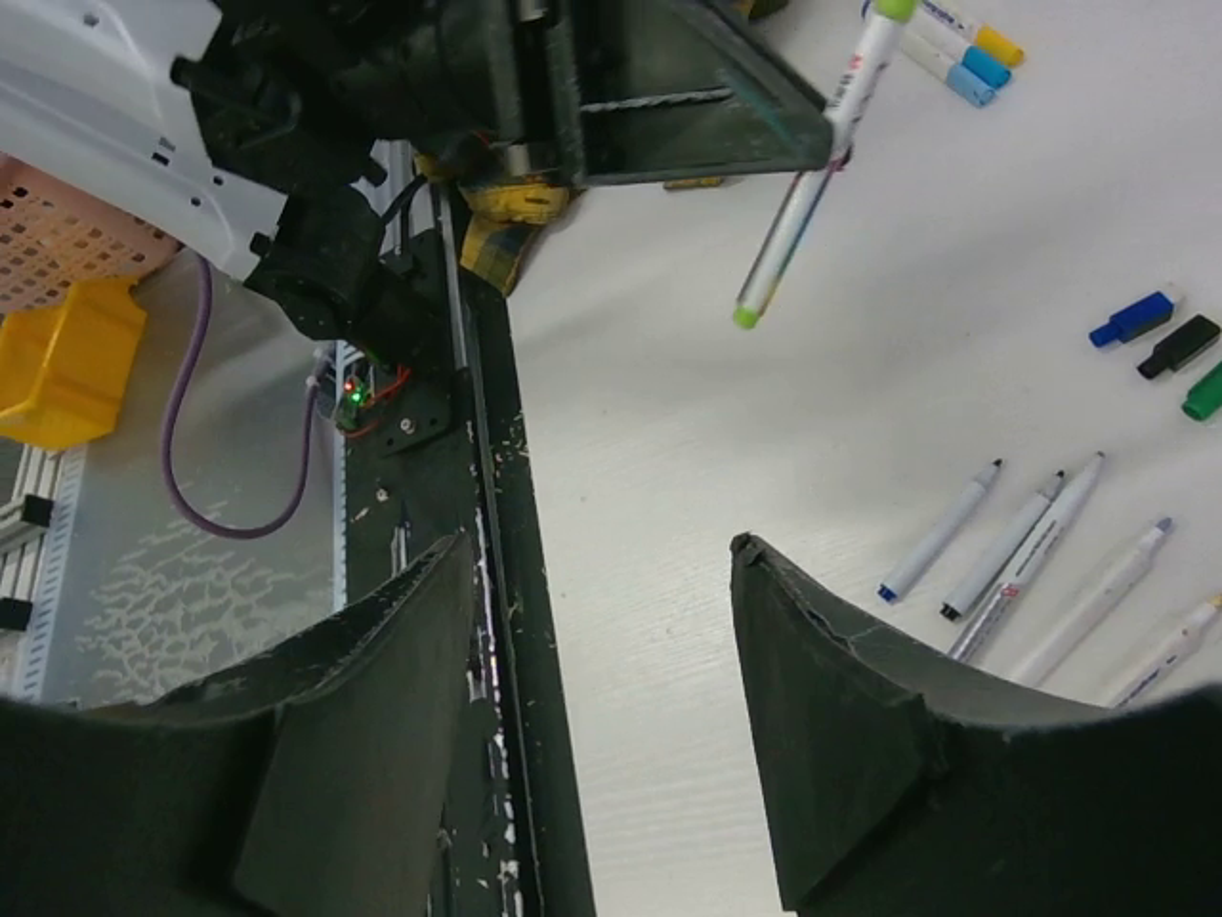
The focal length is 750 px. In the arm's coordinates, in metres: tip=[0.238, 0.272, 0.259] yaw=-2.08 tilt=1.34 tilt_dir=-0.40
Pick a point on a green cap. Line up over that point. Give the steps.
Green cap: at (1203, 400)
Where the gripper would land: (832, 691)
Gap right in the image ≈ 0.175 m
Gap up in the image ≈ 0.108 m
Image right, in the arm's axes = (cos(yaw), sin(yaw)) = (cos(-2.08), sin(-2.08)) = (-0.487, -0.873)
Image up, in the arm's axes = (-sin(yaw), cos(yaw)) = (0.873, -0.487)
Move = gap right × image right + gap up × image up = 0.175 × (-0.487, -0.873) + 0.108 × (0.873, -0.487) = (0.009, -0.205) m
Goal = tip + move = (0.238, 0.272) + (0.009, -0.205) = (0.247, 0.067) m
Length of the move = √(0.009² + (-0.205)²) = 0.205 m
Already lined up (within 0.02 m)? 0.205 ≥ 0.02, so no
